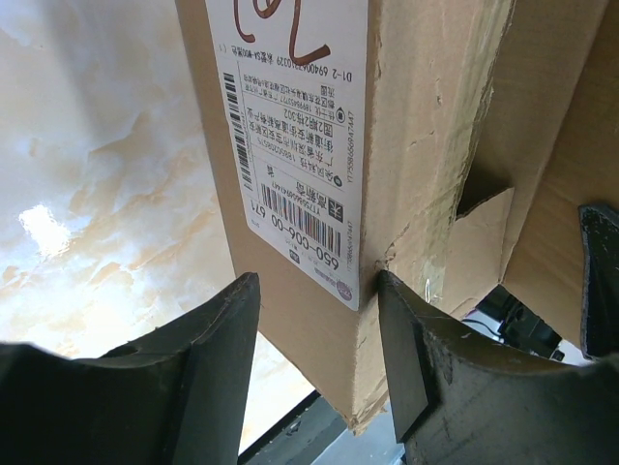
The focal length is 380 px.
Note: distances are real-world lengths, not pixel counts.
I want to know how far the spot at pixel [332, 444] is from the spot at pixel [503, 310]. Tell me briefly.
Straight line: 296 mm.

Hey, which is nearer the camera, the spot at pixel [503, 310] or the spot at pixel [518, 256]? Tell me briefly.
the spot at pixel [518, 256]

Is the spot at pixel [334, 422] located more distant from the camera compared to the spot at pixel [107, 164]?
Yes.

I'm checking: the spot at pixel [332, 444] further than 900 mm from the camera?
No.

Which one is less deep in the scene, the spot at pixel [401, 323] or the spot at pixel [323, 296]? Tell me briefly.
The spot at pixel [401, 323] sits closer.

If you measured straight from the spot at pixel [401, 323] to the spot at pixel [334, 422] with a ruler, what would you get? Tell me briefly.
414 mm

